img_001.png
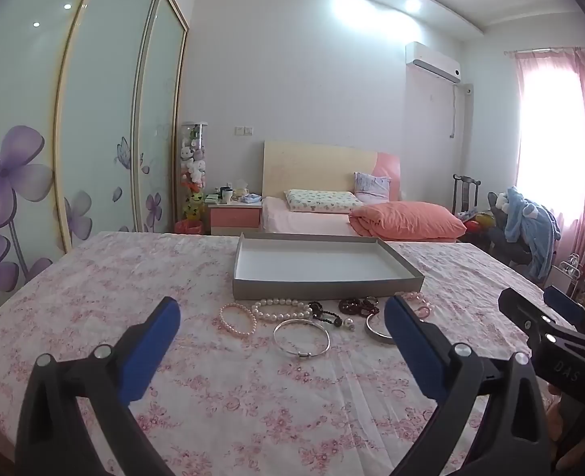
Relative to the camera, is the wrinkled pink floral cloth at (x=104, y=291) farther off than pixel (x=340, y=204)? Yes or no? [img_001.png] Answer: no
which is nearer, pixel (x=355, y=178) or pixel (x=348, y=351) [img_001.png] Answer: pixel (x=348, y=351)
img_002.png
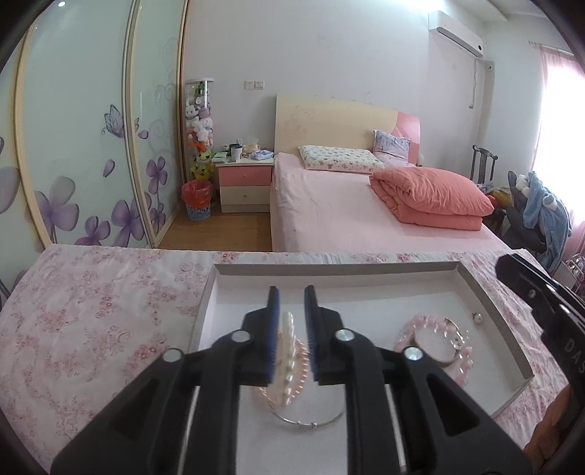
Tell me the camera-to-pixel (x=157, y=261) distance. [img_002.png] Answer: around 0.27m
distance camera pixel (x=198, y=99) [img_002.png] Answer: around 1.46m
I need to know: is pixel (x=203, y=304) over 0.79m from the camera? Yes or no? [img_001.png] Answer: no
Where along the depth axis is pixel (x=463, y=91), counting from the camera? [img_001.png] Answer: around 2.37m
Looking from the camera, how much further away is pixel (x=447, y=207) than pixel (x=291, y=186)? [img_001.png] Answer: around 0.52m
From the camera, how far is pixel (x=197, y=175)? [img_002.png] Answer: around 1.82m
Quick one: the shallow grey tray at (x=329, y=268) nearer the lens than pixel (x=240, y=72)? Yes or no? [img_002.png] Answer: yes
